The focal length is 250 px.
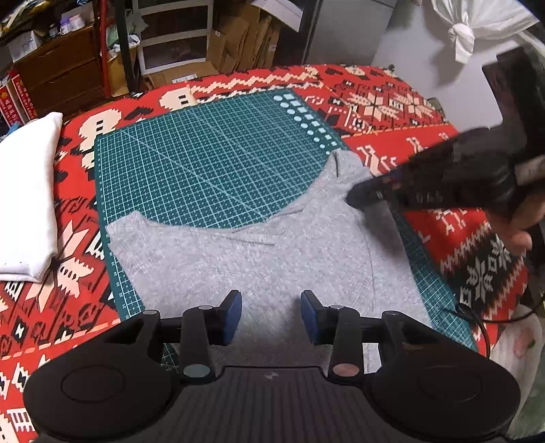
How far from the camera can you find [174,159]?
10.27 inches

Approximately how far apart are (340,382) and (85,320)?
0.717 ft

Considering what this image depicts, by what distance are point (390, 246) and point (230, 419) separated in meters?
0.219

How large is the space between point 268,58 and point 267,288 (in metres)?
1.496

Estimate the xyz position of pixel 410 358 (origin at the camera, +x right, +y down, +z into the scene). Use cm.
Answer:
(4.0, 3.5, 6.0)

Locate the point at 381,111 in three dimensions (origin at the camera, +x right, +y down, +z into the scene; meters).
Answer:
(0.191, -0.222, 0.376)

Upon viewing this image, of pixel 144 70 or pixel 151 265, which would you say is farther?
pixel 144 70

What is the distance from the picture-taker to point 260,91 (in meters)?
0.346

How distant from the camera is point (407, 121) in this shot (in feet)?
1.247

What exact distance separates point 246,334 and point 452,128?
56.9 centimetres

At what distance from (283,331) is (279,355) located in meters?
0.018

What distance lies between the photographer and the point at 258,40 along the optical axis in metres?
1.035

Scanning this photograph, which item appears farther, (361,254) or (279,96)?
(279,96)

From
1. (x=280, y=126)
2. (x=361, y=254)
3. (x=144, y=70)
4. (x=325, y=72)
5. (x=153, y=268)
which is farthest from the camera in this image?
(x=144, y=70)

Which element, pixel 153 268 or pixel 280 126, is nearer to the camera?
pixel 153 268

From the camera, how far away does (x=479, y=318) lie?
8.76 inches

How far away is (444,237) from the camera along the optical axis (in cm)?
26.8

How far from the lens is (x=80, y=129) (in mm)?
271

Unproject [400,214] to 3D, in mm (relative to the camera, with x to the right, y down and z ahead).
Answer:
(149, -27, 269)

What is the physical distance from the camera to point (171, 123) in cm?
28.9

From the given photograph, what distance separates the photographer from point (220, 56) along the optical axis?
45.46 inches

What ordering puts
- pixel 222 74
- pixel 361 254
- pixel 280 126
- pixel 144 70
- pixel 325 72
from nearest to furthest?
pixel 361 254 → pixel 280 126 → pixel 222 74 → pixel 325 72 → pixel 144 70

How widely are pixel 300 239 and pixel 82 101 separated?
1.486m
